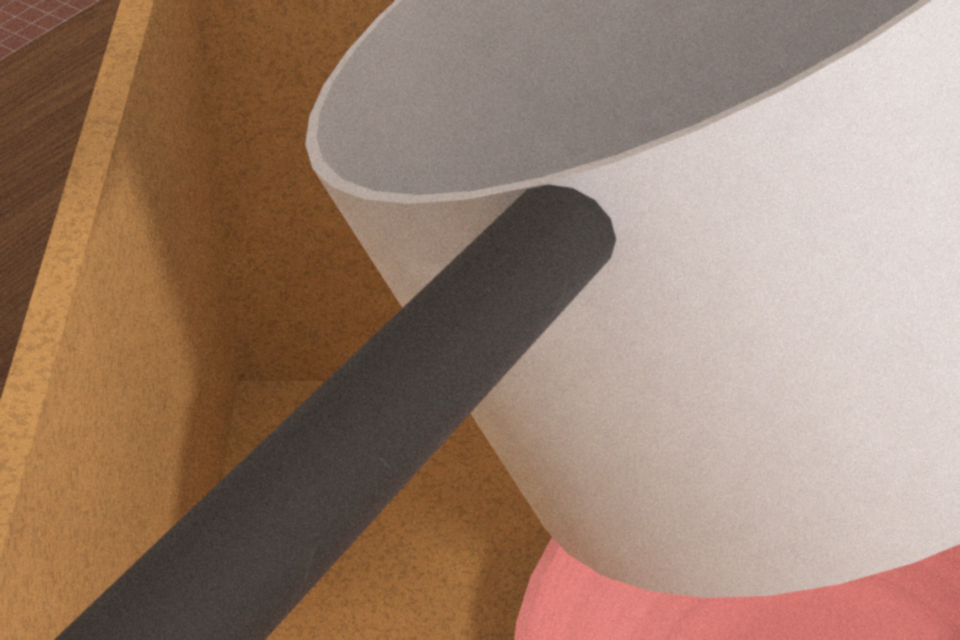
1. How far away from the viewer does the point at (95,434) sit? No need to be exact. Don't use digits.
Fifty-two centimetres.
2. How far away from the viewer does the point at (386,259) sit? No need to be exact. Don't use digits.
Forty-four centimetres.
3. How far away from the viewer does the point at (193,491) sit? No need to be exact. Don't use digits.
Sixty-eight centimetres.
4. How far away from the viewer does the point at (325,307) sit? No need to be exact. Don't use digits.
Seventy-seven centimetres.
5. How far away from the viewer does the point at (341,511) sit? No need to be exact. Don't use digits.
Thirty centimetres.
